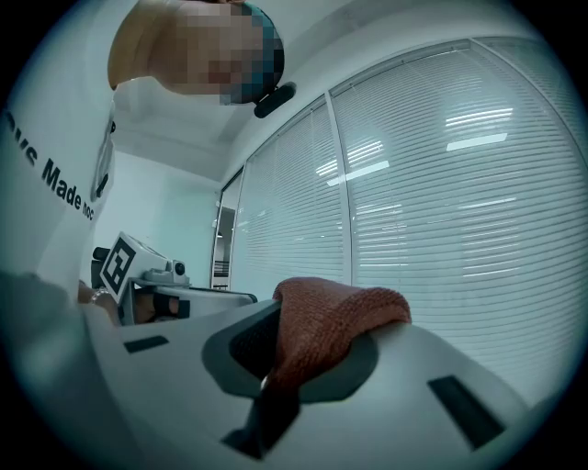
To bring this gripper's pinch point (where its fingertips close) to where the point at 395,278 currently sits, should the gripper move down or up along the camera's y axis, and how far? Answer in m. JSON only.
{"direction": "down", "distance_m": 0.092}

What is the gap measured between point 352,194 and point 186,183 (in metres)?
2.092

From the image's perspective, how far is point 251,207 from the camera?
1088 millimetres

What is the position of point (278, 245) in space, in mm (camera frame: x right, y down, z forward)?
(-90, 72, 787)

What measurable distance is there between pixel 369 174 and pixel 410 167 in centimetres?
15.1

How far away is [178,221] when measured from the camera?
1504mm

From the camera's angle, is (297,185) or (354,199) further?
(297,185)

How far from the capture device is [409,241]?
1.177 ft

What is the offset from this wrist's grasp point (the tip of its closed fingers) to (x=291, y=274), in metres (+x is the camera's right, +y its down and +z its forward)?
(-0.007, 0.154, 0.577)

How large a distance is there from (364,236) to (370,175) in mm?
236

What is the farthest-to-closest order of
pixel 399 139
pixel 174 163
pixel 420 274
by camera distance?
pixel 174 163 > pixel 399 139 > pixel 420 274

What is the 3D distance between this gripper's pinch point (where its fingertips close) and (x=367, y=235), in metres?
0.445

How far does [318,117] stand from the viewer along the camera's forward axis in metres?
0.715

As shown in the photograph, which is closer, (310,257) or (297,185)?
(310,257)

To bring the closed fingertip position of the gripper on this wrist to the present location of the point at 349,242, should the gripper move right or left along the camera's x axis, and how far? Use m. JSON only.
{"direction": "right", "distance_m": 0.212}

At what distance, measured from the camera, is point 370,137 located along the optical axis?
1.565 ft

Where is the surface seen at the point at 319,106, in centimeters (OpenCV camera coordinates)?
(16.1, -82.5, 71.5)

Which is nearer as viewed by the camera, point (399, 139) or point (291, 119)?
point (399, 139)

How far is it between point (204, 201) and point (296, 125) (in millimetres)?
1588

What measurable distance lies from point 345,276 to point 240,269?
87.3cm

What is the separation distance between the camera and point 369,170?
477 millimetres

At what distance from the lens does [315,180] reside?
0.667 metres

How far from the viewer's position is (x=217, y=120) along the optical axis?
1550mm

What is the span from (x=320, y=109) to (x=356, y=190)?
657 mm

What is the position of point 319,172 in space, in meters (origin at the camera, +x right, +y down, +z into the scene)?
(0.124, -0.306, 0.657)

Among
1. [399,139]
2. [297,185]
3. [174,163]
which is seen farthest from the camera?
[174,163]

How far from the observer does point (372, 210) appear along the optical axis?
45.9 centimetres
